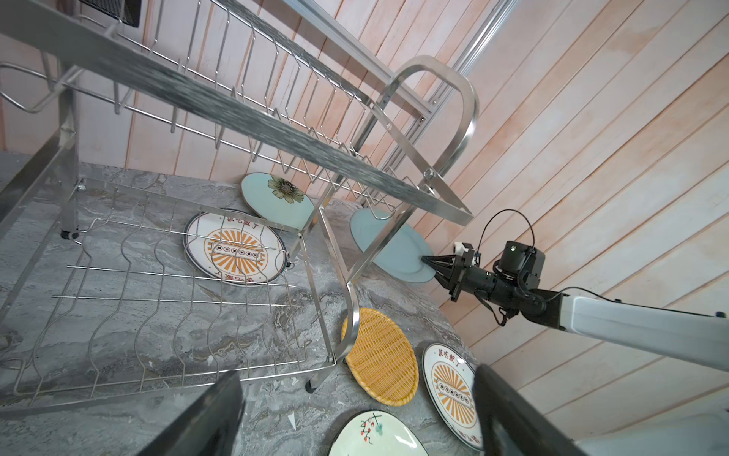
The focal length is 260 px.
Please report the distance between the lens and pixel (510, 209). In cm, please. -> Pixel (510, 209) sits about 72.1 cm away.
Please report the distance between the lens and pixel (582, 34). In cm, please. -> Pixel (582, 34) sits about 62.2 cm away.
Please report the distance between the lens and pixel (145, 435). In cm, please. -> Pixel (145, 435) sits about 25.6 cm away.
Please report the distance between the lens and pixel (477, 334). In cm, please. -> Pixel (477, 334) sits about 77.0 cm away.
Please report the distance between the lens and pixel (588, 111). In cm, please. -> Pixel (588, 111) sits about 61.8 cm away.
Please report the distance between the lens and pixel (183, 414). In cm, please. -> Pixel (183, 414) sits about 7.2 cm away.
